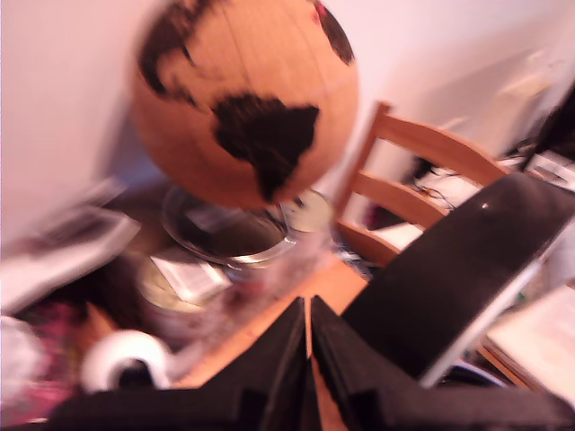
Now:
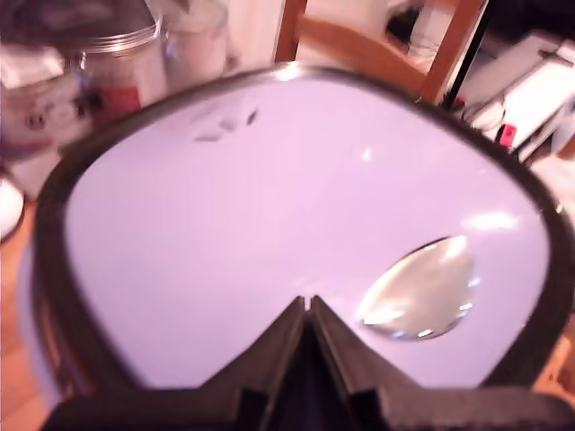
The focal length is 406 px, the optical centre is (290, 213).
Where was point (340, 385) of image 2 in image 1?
on the gripper
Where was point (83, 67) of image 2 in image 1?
[232, 278]
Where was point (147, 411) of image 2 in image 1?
on the gripper
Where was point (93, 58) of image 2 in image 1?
[241, 271]
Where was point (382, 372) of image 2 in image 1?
on the gripper
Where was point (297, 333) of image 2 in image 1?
on the gripper
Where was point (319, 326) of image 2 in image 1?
on the gripper
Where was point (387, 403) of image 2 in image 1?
on the gripper
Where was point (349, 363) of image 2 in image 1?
on the gripper
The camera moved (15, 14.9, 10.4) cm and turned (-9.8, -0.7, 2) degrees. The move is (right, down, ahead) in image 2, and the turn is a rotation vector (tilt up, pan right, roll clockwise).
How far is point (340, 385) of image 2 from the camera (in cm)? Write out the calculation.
Match in image 1: it moves with the camera, so can't triangulate
Depth ≈ 8.1 cm
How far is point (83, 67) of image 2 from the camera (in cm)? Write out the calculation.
Match in image 1: (232, 278)
Lens distortion: small
Without the rotation = (232, 278) rotated by (9.8, 0.7, -2) degrees = (239, 210)
Disparity in x = 239 − 83 = 156 px
Pixels from centre = 239 − 290 = -51 px
Depth = (focal length × move right − pixels from centre × move ahead) / disparity = (406 × 15 − (-51) × 10.4) / 156 = (6090 − (-530.4)) / 156 = 6620.4 / 156 = 42.4 cm
